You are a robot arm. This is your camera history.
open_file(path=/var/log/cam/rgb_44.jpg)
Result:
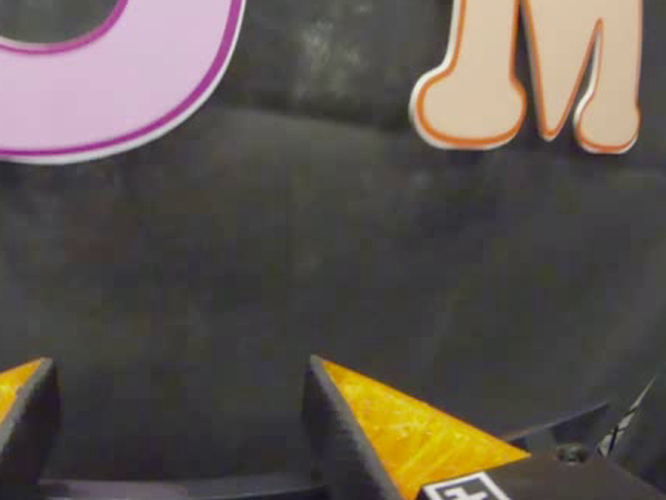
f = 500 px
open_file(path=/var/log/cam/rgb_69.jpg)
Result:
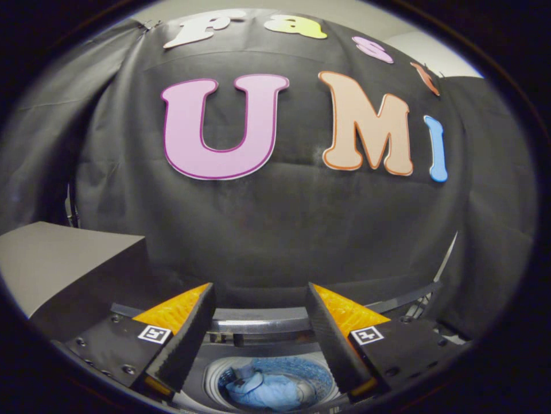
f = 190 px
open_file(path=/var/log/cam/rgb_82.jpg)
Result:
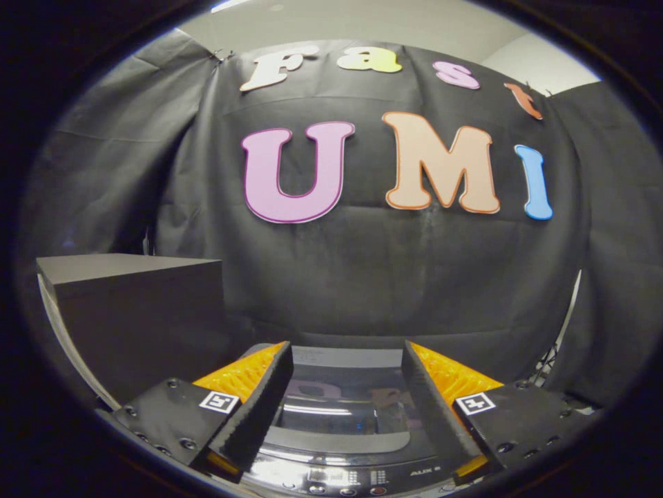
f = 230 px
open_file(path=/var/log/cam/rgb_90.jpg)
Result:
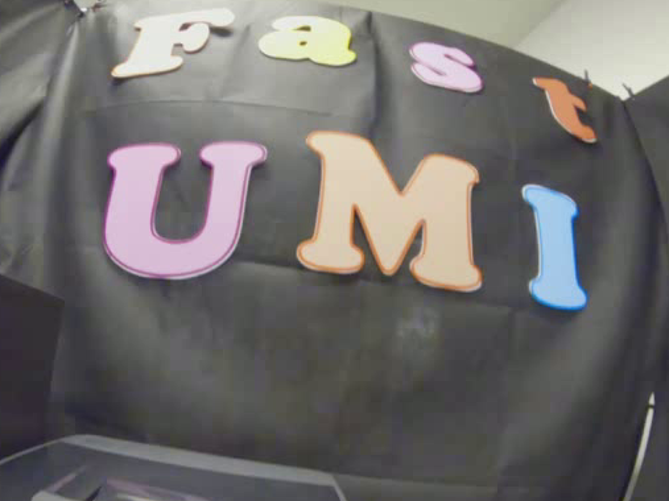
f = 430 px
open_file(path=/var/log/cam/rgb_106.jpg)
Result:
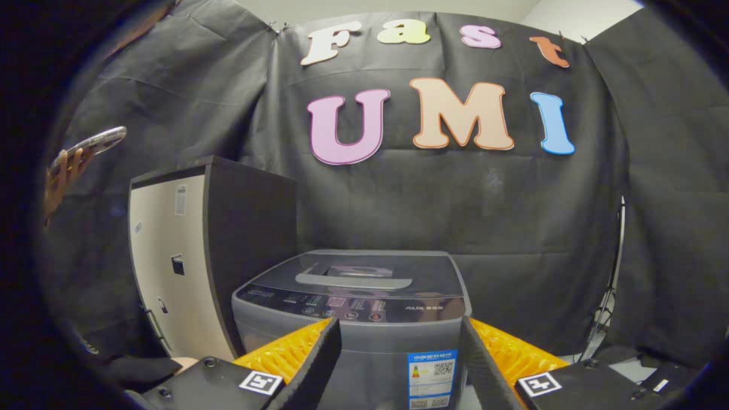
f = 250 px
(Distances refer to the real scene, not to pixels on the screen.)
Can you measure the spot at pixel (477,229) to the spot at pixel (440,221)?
About 12.0 cm.
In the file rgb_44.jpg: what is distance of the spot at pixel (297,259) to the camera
About 32.5 cm.
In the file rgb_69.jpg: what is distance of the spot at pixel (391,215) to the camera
About 46.8 cm.
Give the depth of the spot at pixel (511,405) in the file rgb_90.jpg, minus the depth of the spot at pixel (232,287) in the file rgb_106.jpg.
31.2 cm.
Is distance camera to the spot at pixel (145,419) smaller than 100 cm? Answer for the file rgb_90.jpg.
Yes.
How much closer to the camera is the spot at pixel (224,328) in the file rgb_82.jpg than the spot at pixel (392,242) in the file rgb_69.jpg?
12.7 cm.
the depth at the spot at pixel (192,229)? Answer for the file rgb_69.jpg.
About 42.4 cm.
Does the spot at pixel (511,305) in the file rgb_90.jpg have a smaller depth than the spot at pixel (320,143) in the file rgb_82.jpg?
No.
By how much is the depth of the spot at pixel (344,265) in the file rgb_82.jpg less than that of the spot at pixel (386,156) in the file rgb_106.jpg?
22.4 cm.
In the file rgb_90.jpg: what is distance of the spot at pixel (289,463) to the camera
About 60.7 cm.
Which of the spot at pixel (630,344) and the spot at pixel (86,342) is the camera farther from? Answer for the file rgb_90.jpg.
The spot at pixel (630,344).
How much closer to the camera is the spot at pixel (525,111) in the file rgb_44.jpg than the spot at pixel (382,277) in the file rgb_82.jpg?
18.1 cm.
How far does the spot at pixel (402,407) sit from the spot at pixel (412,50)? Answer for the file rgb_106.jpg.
About 115.9 cm.
